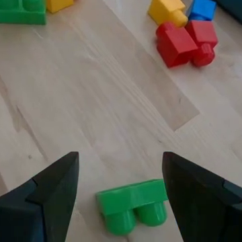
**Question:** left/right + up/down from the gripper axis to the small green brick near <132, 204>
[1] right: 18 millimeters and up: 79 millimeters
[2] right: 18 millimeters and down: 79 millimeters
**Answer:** 2

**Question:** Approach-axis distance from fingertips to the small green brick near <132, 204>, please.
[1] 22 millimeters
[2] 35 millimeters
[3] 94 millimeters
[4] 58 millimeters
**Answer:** 4

